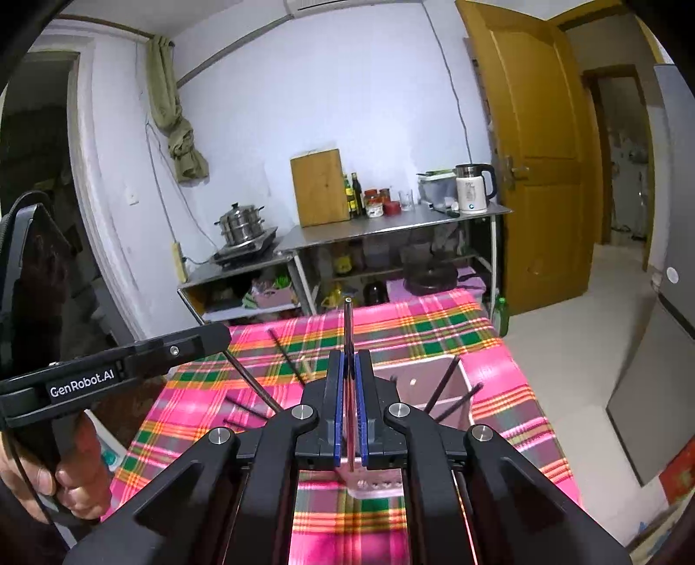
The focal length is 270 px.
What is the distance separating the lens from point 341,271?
1.656 meters

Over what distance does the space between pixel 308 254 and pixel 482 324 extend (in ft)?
3.790

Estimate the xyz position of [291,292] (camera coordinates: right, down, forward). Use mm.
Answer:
(-287, -1, 1387)

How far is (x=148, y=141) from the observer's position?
42.61 inches

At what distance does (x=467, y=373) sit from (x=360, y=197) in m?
1.342

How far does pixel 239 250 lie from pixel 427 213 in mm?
1020

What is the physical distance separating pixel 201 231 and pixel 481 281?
5.911ft

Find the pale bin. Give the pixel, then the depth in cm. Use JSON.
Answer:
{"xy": [452, 391], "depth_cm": 27.2}

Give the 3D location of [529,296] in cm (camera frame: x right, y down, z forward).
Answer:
(117.3, 2.4, 142.2)

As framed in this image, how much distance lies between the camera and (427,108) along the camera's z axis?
1.296 metres

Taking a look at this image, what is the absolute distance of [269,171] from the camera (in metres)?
1.536

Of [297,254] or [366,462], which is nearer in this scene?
[366,462]

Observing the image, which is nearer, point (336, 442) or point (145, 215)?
point (336, 442)

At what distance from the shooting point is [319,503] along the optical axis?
0.868 ft

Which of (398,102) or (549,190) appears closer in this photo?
(549,190)

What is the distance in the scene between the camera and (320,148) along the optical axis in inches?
57.65

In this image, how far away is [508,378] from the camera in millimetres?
361

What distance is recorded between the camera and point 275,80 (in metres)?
1.252
